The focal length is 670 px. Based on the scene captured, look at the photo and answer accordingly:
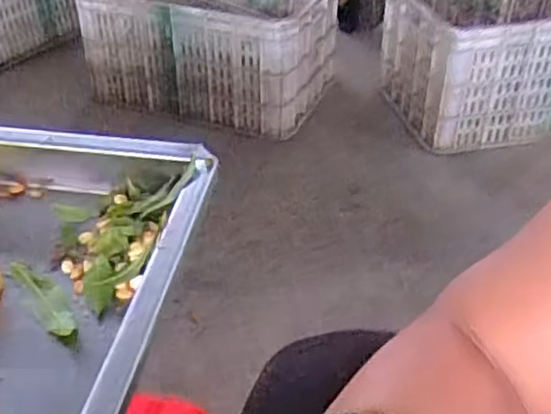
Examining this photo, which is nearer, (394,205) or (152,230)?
(152,230)

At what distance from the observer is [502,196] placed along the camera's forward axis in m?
1.352

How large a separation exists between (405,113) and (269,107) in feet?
1.019

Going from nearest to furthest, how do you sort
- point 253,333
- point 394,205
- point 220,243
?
point 253,333 < point 220,243 < point 394,205

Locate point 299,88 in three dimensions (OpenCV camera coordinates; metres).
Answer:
(0.051, -0.257, 1.463)

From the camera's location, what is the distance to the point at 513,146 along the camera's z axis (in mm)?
1447

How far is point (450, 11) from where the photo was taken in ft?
4.615

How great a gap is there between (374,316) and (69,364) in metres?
0.696

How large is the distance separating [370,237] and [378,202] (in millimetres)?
110

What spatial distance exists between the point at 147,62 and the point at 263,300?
77.0cm

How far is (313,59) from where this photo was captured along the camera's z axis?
150.4 centimetres

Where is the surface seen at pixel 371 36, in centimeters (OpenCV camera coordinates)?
(25.9, -45.9, 181.7)

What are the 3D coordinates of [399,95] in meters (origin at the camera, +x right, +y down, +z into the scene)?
(0.275, -0.248, 1.509)

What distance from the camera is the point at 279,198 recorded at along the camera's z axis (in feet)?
4.228

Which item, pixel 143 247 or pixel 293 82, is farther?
pixel 293 82

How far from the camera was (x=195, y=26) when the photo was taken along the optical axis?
1.395 metres

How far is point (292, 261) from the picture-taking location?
45.27 inches

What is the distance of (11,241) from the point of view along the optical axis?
1.956 feet

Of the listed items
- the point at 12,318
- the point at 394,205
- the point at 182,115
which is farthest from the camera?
the point at 182,115

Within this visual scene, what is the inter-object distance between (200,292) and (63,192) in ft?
1.442

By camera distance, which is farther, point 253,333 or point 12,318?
point 253,333

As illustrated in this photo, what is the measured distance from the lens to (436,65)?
51.94 inches

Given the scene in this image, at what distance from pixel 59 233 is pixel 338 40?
122.6 cm
